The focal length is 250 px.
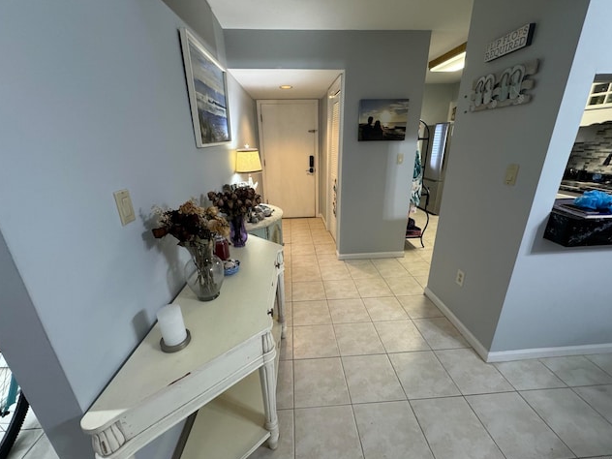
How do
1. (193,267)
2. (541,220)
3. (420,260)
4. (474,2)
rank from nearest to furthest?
(193,267) → (541,220) → (474,2) → (420,260)

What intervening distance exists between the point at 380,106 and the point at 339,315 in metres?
2.09

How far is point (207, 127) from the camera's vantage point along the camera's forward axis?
5.65 ft

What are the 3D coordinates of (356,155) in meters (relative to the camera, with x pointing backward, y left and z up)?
(-2.71, -0.55, 0.81)

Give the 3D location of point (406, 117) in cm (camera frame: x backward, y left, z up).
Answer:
(-260, -104, 116)

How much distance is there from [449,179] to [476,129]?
405 millimetres

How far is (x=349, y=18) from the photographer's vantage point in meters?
2.14

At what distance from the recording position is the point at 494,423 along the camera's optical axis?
1.31 m

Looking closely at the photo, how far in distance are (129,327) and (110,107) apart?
0.75 metres

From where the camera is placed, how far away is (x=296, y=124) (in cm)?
413

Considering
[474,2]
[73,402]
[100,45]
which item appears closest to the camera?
[73,402]

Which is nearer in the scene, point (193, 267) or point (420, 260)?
point (193, 267)

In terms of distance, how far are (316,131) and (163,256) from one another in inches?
144

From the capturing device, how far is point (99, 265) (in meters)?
0.74

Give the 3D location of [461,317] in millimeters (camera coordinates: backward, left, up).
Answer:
(-1912, -1196, -675)

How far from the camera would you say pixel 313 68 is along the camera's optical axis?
7.98ft

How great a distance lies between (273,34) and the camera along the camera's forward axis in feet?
7.69

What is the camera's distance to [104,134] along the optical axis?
0.78m

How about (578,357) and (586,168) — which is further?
(586,168)

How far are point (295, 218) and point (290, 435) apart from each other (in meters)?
3.67

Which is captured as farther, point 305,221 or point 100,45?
point 305,221

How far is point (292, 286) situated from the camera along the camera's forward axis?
2.57m

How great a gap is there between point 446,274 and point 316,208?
9.52 feet
